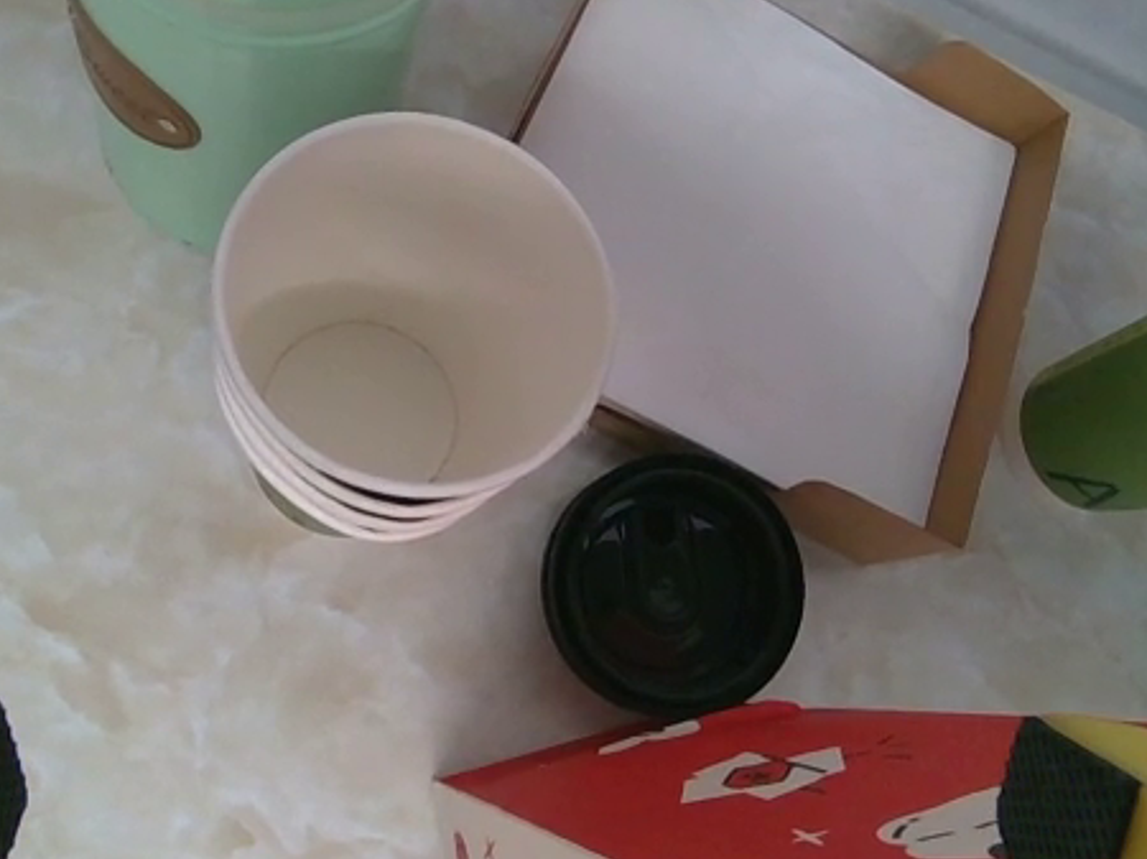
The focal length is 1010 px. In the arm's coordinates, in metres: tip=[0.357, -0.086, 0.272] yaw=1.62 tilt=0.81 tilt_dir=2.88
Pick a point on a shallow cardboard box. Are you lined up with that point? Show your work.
Shallow cardboard box: at (964, 80)
Spot straight below the gripper: (268, 719)
Gap right in the image ≈ 0.271 m
Gap up in the image ≈ 0.264 m
Image right, in the arm's axes = (cos(yaw), sin(yaw)) = (cos(1.62), sin(1.62)) = (-0.049, 0.999)
Image up, in the arm's axes = (-sin(yaw), cos(yaw)) = (-0.999, -0.049)
Move = gap right × image right + gap up × image up = 0.271 × (-0.049, 0.999) + 0.264 × (-0.999, -0.049) = (-0.277, 0.258) m
New position = tip + move = (0.357, -0.086) + (-0.277, 0.258) = (0.080, 0.172) m
Distance to move = √((-0.277)² + 0.258²) = 0.379 m
Lined up (within 0.02 m)? 0.379 ≥ 0.02, so no
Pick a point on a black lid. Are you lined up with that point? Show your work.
Black lid: at (669, 564)
Spot straight below the gripper: (268, 719)
Gap right in the image ≈ 0.134 m
Gap up in the image ≈ 0.053 m
Image right, in the arm's axes = (cos(yaw), sin(yaw)) = (cos(1.62), sin(1.62)) = (-0.049, 0.999)
Image up, in the arm's axes = (-sin(yaw), cos(yaw)) = (-0.999, -0.049)
Move = gap right × image right + gap up × image up = 0.134 × (-0.049, 0.999) + 0.053 × (-0.999, -0.049) = (-0.060, 0.131) m
New position = tip + move = (0.357, -0.086) + (-0.060, 0.131) = (0.297, 0.045) m
Distance to move = √((-0.060)² + 0.131²) = 0.144 m
Lined up (within 0.02 m)? 0.144 ≥ 0.02, so no
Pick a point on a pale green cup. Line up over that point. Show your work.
Pale green cup: at (210, 72)
Spot straight below the gripper: (268, 719)
Gap right in the image ≈ -0.037 m
Gap up in the image ≈ 0.160 m
Image right, in the arm's axes = (cos(yaw), sin(yaw)) = (cos(1.62), sin(1.62)) = (-0.049, 0.999)
Image up, in the arm's axes = (-sin(yaw), cos(yaw)) = (-0.999, -0.049)
Move = gap right × image right + gap up × image up = -0.037 × (-0.049, 0.999) + 0.160 × (-0.999, -0.049) = (-0.158, -0.045) m
New position = tip + move = (0.357, -0.086) + (-0.158, -0.045) = (0.199, -0.131) m
Distance to move = √((-0.158)² + (-0.045)²) = 0.164 m
Lined up before the move (within 0.02 m)? 0.164 ≥ 0.02, so no
